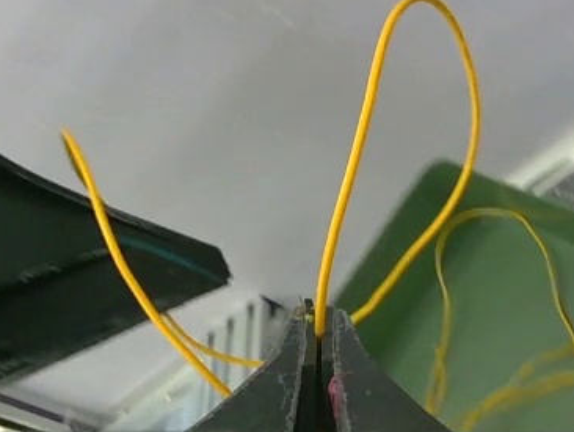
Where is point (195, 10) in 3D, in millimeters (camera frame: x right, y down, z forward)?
(-54, -123, 376)

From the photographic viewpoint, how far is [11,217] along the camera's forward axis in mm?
188

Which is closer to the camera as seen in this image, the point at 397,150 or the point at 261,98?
the point at 261,98

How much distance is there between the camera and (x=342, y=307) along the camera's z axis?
36.6 cm

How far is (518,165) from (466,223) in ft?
0.33

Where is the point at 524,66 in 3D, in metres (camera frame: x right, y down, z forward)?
(0.156, -0.098, 0.395)

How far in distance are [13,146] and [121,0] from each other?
0.14 m

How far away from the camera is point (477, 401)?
314 mm

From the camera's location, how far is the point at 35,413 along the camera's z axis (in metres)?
0.66

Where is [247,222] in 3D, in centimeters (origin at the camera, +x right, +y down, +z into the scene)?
(-3.1, 0.5, 49.5)

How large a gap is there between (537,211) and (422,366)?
11.6 cm

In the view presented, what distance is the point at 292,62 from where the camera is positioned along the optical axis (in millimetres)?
398

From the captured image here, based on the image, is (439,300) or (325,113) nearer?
(439,300)

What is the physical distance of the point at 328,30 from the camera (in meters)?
0.38

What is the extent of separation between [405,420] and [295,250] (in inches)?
17.16

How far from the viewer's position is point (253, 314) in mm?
554

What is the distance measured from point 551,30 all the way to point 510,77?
0.04 metres

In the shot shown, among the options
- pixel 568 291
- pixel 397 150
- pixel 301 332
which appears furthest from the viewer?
pixel 397 150

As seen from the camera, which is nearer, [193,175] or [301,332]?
[301,332]

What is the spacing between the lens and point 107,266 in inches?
7.73

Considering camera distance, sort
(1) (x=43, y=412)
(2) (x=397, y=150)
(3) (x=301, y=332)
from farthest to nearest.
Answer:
(1) (x=43, y=412), (2) (x=397, y=150), (3) (x=301, y=332)

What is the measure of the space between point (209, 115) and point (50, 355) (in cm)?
27.1

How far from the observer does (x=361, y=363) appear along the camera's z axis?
104 mm
